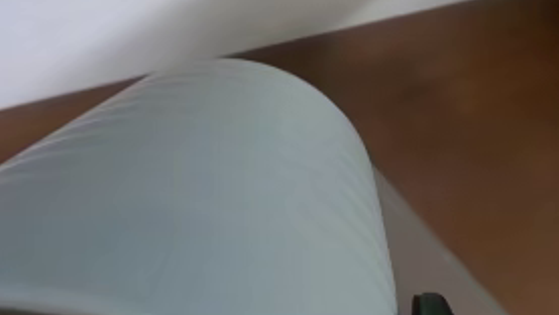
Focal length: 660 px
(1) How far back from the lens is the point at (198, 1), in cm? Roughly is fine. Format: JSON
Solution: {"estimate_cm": 56}
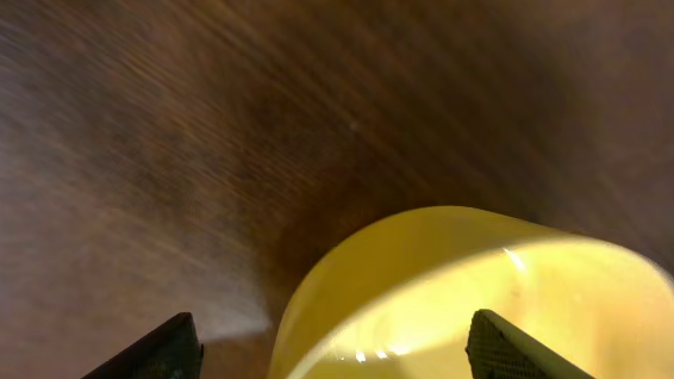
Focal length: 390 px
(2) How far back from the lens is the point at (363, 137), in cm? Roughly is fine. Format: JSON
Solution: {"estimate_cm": 12}
